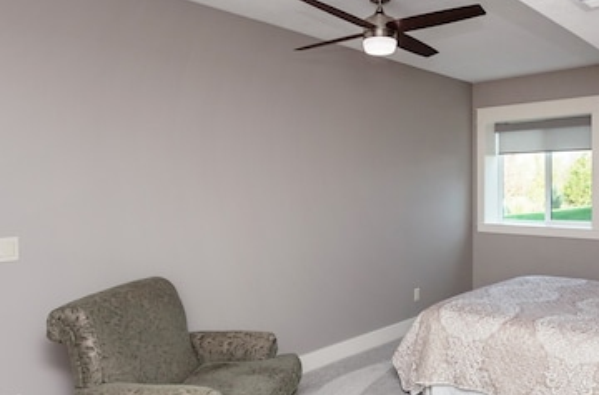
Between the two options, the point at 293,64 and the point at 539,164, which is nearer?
the point at 293,64

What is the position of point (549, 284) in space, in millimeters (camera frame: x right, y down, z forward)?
(1968, 680, 3993)

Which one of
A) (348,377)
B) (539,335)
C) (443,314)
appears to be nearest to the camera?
(539,335)

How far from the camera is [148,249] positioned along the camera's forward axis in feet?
11.0

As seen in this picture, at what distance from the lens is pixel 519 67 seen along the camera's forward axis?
16.0 ft

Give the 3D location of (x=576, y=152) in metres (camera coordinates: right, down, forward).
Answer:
(2.74, -0.45, 5.03)

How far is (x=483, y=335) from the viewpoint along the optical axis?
3.10 m

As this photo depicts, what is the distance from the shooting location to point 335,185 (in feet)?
14.4

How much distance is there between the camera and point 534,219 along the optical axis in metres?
5.41

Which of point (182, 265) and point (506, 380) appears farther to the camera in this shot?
point (182, 265)

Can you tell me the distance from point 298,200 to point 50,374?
1948 millimetres

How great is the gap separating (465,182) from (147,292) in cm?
373

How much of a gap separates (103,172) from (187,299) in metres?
0.93

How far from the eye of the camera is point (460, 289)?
18.4ft

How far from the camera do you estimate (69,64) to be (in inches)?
121

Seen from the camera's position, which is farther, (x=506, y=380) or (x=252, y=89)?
(x=252, y=89)

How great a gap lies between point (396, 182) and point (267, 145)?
1.49 metres

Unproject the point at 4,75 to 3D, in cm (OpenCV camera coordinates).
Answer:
(-142, -59, 288)

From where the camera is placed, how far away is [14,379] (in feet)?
9.53

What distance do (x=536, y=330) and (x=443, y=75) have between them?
3.15 meters

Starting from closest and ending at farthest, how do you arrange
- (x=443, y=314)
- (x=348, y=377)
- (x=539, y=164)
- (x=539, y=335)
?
(x=539, y=335) < (x=443, y=314) < (x=348, y=377) < (x=539, y=164)

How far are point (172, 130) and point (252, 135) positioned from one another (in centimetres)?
60

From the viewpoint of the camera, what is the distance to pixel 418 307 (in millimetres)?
5144
